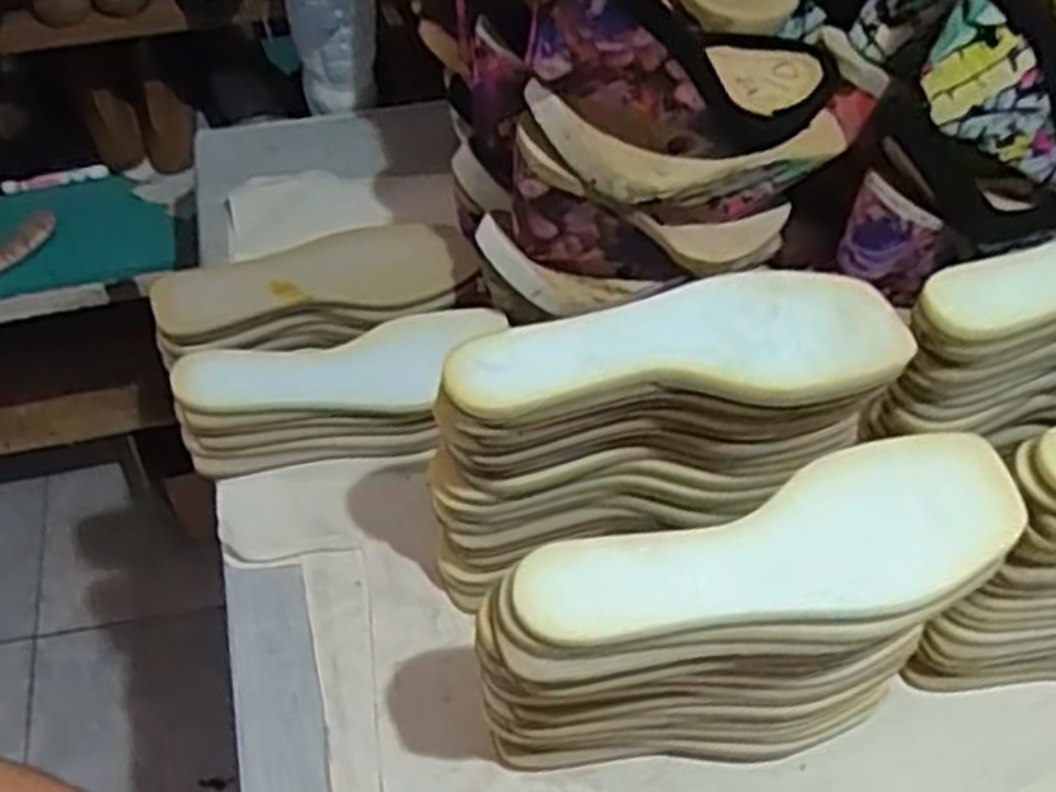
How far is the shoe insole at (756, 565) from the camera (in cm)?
46.8
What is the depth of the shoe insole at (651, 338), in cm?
54.2
